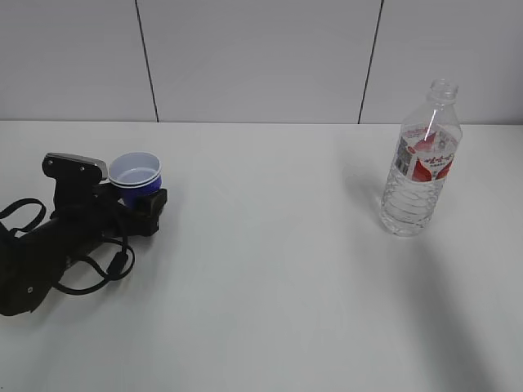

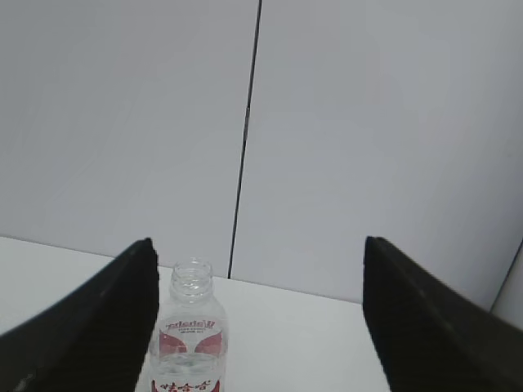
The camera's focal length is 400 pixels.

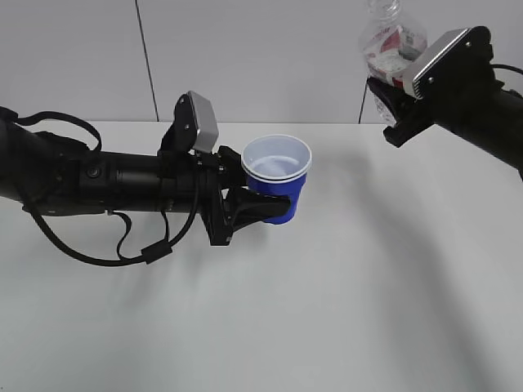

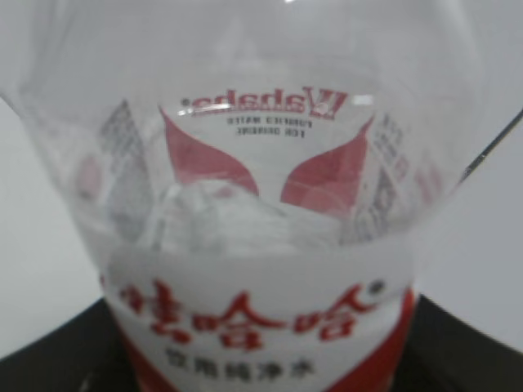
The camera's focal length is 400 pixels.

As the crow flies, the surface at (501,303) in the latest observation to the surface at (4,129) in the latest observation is forty-three centimetres.
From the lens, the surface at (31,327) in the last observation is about twenty-nine centimetres away.
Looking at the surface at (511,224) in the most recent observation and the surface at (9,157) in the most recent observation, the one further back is the surface at (9,157) in the most recent observation.
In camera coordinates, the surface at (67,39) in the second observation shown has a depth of forty-nine centimetres.
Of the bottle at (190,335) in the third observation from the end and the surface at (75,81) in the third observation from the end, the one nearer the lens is the bottle at (190,335) in the third observation from the end.
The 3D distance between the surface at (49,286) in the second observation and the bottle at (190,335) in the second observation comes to thirty-six centimetres.
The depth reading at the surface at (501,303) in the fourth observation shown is twenty-eight centimetres.
